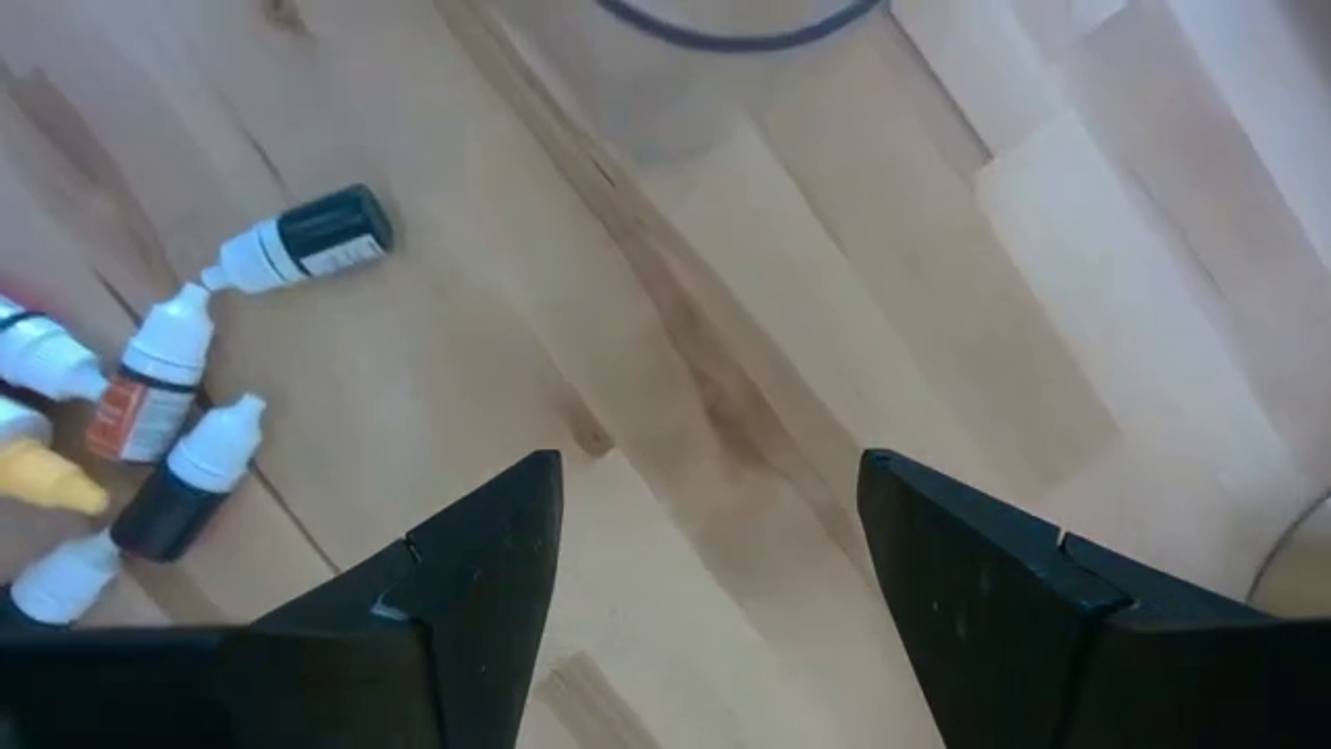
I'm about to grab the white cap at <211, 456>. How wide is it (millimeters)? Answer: 16 millimeters
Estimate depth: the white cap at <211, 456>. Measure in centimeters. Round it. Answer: 18 centimeters
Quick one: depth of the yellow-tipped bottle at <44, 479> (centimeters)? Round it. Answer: 17 centimeters
